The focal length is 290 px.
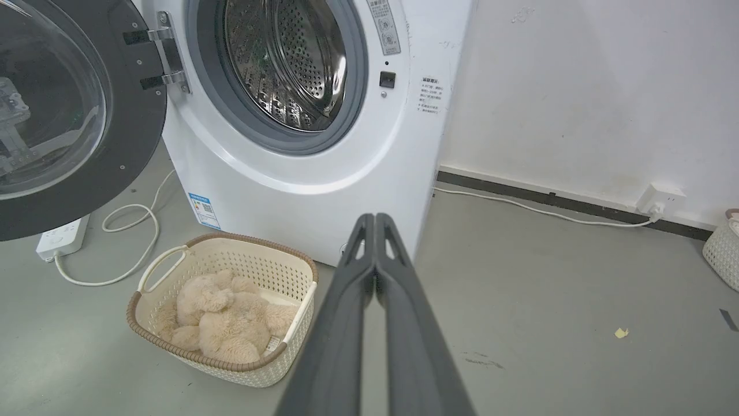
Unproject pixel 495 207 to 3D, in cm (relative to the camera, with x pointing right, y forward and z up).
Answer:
(43.3, 96.5, -1.1)

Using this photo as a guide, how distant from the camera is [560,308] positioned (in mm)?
666

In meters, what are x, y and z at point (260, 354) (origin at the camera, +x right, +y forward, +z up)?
(-0.197, 0.513, -0.274)

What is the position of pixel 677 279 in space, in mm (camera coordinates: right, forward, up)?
(848, 736, -208)

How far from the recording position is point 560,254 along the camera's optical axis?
802 mm

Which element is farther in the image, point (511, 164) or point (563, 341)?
point (511, 164)

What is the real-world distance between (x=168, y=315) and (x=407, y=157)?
523 mm

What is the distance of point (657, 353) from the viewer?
0.582m

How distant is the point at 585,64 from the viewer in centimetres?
72.4

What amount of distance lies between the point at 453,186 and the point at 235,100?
76.0cm

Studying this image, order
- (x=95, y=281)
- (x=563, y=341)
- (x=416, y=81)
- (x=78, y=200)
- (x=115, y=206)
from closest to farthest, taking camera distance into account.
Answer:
(x=416, y=81) → (x=78, y=200) → (x=563, y=341) → (x=95, y=281) → (x=115, y=206)

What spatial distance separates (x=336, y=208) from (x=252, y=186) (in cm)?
19.8

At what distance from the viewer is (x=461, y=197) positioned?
1001mm

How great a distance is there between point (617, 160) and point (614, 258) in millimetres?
291

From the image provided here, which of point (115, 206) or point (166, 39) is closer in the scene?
point (166, 39)

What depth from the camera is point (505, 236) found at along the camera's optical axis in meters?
0.857

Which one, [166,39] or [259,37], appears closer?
[166,39]

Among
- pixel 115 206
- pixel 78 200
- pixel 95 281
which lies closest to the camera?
pixel 78 200

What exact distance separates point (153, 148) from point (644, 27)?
1122mm

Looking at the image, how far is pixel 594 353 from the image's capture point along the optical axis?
583 millimetres

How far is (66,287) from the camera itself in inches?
25.52

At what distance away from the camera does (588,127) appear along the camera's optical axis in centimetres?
80.5

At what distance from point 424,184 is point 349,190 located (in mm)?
144
